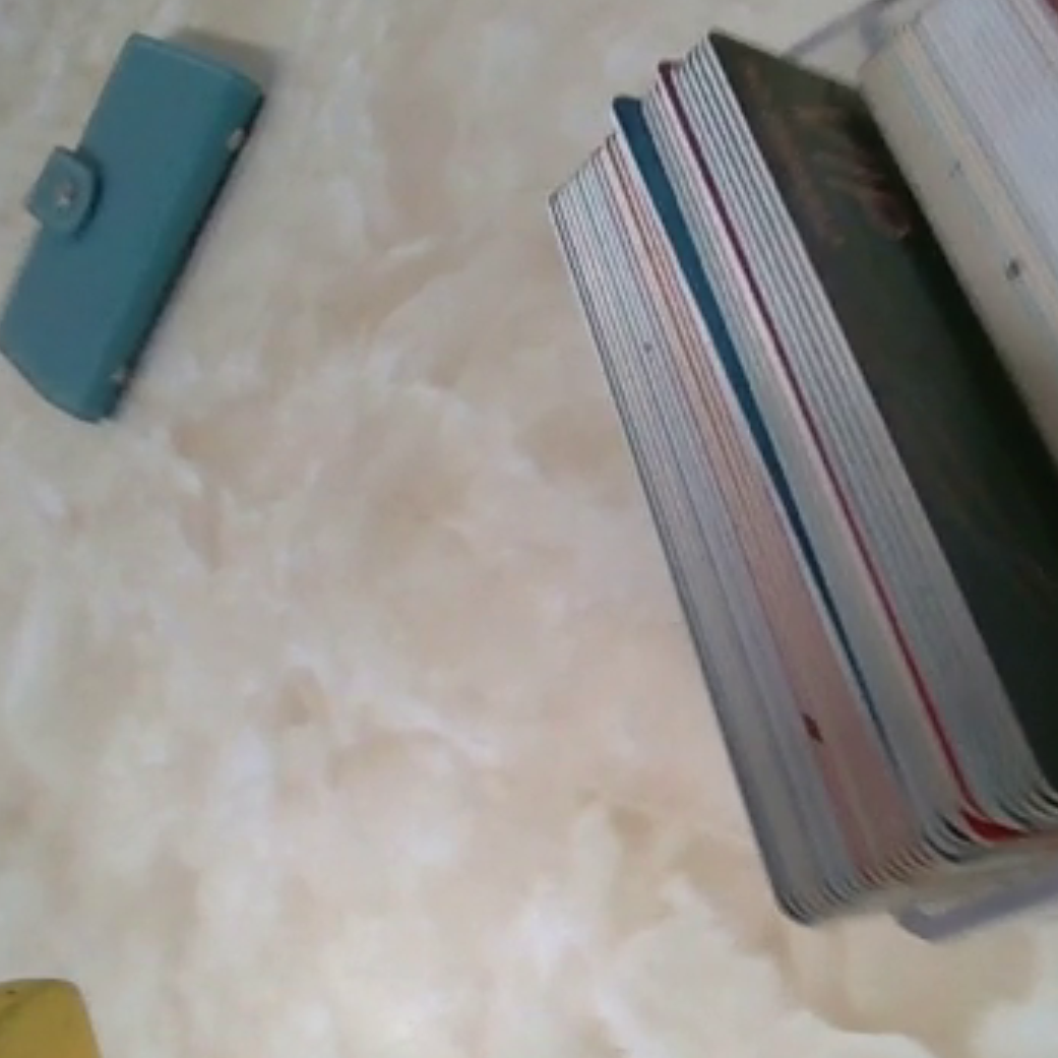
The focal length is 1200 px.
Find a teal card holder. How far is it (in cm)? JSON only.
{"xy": [129, 224], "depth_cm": 32.9}
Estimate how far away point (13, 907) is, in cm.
31.2
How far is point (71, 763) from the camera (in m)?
0.312
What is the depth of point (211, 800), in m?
0.274
